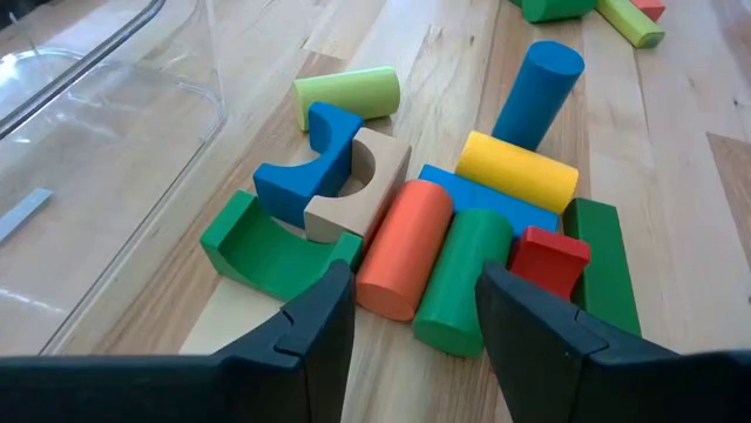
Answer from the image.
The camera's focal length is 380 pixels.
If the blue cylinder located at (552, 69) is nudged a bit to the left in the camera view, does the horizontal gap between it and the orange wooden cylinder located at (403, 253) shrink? yes
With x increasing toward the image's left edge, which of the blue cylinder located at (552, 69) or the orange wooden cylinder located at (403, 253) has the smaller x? the blue cylinder
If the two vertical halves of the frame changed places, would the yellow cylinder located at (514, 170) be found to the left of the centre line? yes
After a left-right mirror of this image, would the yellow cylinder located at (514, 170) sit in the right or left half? left
